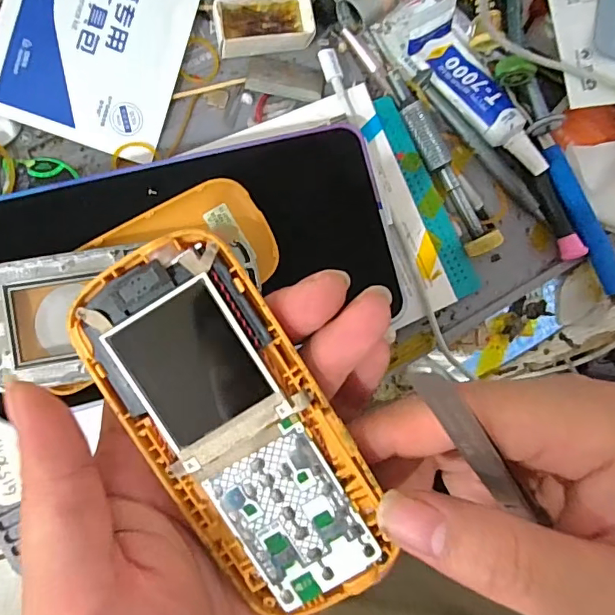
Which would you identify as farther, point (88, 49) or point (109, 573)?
point (88, 49)

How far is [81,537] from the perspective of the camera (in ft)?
0.381

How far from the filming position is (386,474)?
164mm

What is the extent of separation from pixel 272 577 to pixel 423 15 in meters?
0.266

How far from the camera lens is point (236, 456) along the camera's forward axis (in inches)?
5.42

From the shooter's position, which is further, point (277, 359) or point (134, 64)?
point (134, 64)

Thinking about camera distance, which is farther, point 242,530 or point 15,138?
point 15,138

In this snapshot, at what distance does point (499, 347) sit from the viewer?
0.265 meters

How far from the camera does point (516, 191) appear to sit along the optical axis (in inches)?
10.27

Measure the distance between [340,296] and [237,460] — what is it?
5.7cm

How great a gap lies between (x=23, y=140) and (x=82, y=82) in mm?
40

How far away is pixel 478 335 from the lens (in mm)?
262

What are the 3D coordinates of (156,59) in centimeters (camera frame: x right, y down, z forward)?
(-7.5, -12.1, 21.4)

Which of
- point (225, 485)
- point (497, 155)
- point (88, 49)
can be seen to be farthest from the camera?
point (497, 155)

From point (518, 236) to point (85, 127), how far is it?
22.9cm

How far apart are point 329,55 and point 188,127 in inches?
3.08

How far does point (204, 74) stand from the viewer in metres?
0.228

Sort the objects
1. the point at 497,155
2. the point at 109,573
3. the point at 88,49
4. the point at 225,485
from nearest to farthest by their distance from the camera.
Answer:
the point at 109,573, the point at 225,485, the point at 88,49, the point at 497,155

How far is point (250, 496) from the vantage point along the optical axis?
5.56 inches

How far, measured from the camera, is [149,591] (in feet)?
0.391

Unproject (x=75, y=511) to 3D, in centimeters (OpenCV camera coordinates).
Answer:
(-6.1, 5.2, 11.8)

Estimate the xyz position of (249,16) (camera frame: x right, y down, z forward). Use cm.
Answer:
(-3.1, -14.6, 22.4)
